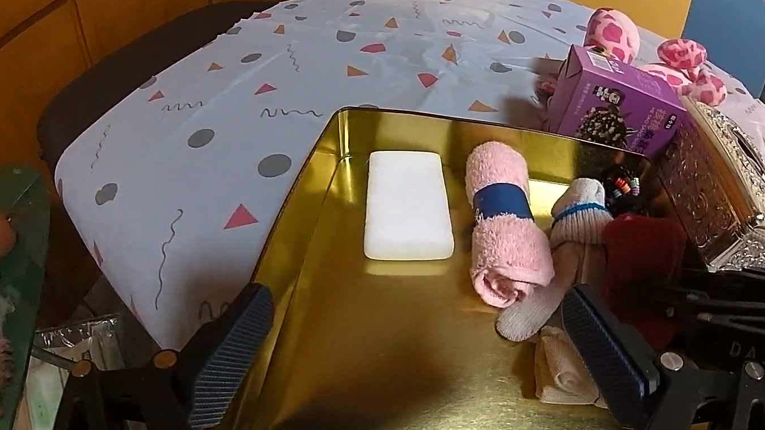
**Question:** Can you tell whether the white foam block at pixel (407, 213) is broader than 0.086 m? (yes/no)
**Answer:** no

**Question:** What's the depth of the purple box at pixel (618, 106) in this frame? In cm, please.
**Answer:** 25.4 cm, roughly.

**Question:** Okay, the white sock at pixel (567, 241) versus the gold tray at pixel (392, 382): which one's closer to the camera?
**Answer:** The gold tray is in front.

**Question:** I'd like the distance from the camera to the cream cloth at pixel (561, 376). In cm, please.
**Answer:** It's roughly 14.9 cm from the lens.

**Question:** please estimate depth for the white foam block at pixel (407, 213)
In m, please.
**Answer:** Roughly 0.226 m.

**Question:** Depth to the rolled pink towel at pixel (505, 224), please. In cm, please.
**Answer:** 20.4 cm.

